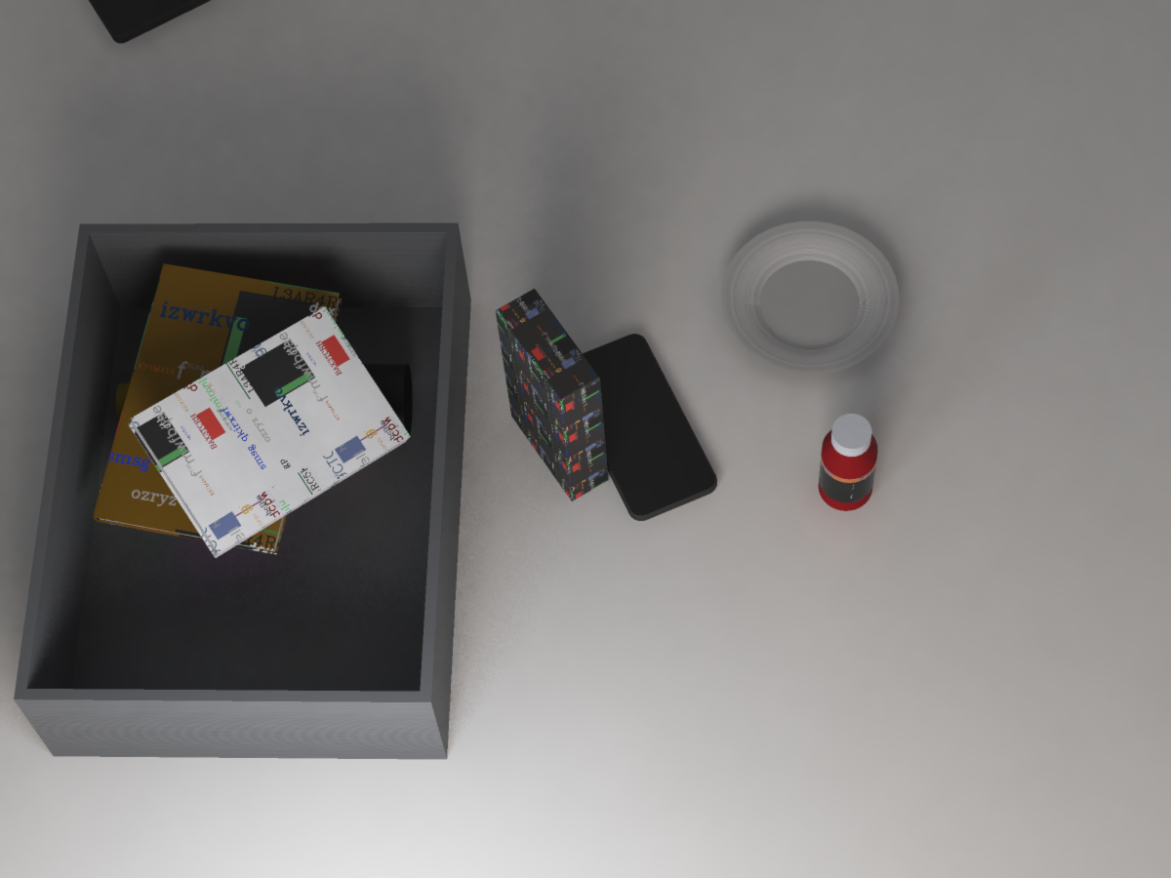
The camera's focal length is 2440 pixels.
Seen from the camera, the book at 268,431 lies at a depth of 1.84 metres.
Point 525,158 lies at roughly 2.08 metres from the camera.
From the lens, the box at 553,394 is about 1.79 metres away.
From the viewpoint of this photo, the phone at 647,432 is 1.95 metres away.
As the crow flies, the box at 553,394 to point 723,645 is 0.24 metres.
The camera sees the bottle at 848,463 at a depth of 1.85 metres.
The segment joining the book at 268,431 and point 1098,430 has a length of 0.65 metres.
